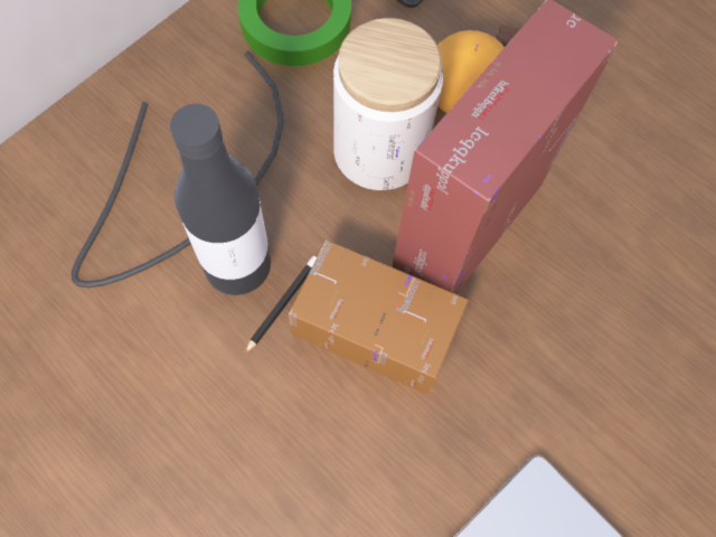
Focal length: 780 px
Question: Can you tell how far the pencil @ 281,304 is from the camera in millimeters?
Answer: 675

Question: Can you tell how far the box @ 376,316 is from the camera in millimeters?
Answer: 619

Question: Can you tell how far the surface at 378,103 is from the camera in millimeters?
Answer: 595

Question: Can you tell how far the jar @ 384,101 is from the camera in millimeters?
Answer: 593

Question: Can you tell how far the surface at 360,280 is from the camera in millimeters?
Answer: 629

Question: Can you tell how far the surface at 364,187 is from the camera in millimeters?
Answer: 726

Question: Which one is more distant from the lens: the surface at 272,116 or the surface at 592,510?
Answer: surface at 272,116

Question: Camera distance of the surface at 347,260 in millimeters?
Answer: 635

